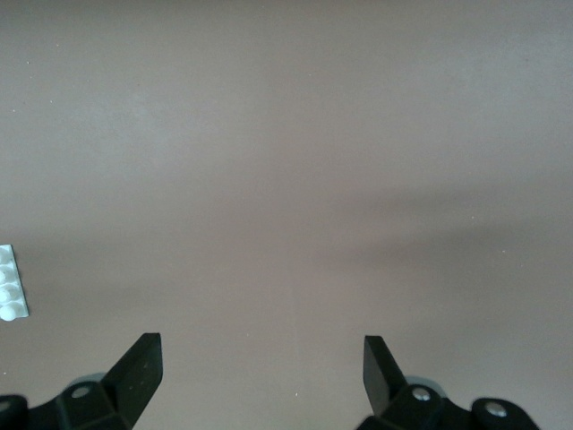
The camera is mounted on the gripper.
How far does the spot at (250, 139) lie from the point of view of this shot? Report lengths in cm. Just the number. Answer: 53
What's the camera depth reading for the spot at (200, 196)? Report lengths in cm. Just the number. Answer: 55
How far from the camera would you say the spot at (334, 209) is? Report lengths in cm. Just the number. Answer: 55
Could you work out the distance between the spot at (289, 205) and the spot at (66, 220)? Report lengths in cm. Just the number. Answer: 36
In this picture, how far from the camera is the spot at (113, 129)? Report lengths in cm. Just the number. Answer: 53
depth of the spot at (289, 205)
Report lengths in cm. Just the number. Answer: 55
